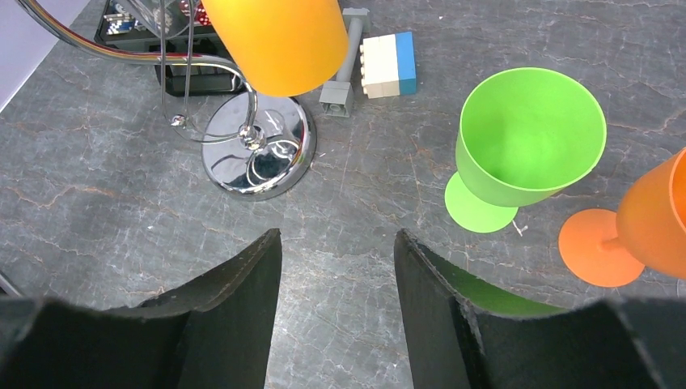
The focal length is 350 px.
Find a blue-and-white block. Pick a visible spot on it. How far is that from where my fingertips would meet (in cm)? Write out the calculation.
Where the fingertips would meet: pixel (337, 235), depth ~ 15.0 cm
Blue-and-white block: pixel (387, 57), depth ~ 40.2 cm
Ahead = object depth - fingertip depth = 40.2 - 15.0 = 25.2 cm
Right of the fingertips ~ 5.4 cm
Down from the fingertips ~ -17.6 cm
Distance = sqrt(ahead**2 + right**2 + down**2) = sqrt(25.2**2 + 5.4**2 + (-17.6)**2) = 31.2 cm
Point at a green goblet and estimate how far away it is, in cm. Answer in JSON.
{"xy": [532, 135], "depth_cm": 27.3}
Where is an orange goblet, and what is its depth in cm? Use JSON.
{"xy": [613, 261], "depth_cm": 32.5}
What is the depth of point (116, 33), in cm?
47.5
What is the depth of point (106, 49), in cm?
24.1
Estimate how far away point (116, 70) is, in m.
0.530
